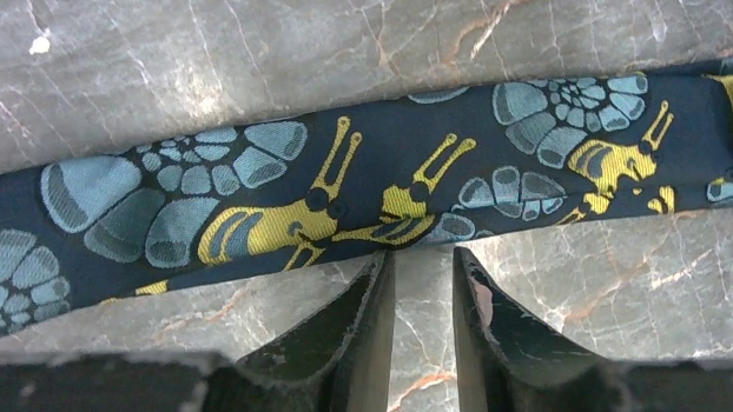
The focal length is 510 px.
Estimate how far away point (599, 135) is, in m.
0.144
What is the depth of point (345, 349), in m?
0.079
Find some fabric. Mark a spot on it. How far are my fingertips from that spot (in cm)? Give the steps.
Where the fingertips would meet: at (420, 261), depth ≈ 14.9 cm
Fabric: at (462, 164), depth ≈ 14.0 cm
Ahead = object depth − fingertip depth = 14.0 − 14.9 = -0.9 cm
Right of the fingertips ≈ 1.2 cm
Down from the fingertips ≈ -2.8 cm
Total distance = √(ahead² + right² + down²) = √((-0.9)² + 1.2² + (-2.8)²) = 3.2 cm
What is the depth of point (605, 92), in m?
0.143
